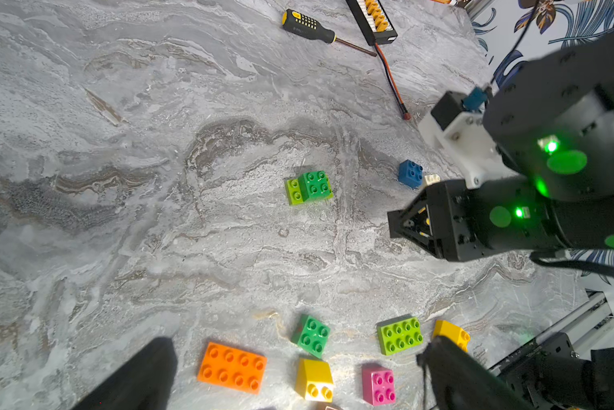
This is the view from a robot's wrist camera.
Prompt: Would the blue brick at [409, 175] have a smaller row number than the lime-green brick at [398, 335] in an image array where row 0 is the top?
Response: Yes.

Prompt: Wiping the photo from its right edge toward its left edge, which gets reached sooner, the lime-green brick at [398, 335] or the lego at [231, 367]?
Response: The lime-green brick.

Prompt: If this image were shown on a transparent display and viewed from its back, is the blue brick at [409, 175] to the left or right of the lego at [231, 367]?
Response: Left.

Prompt: If a cord tied at the lens exactly reached the lego at [231, 367], would it be too short for the blue brick at [409, 175]?
Response: Yes.

Prompt: Of the statements the lego at [231, 367] is nearer or the blue brick at [409, 175] is nearer, regarding closeness to the lens, which one is an error?
Response: The blue brick is nearer.

Prompt: Which way must the camera pan, right or left, for the blue brick at [409, 175] to leave the frame without ever passing the middle?
Response: Left.

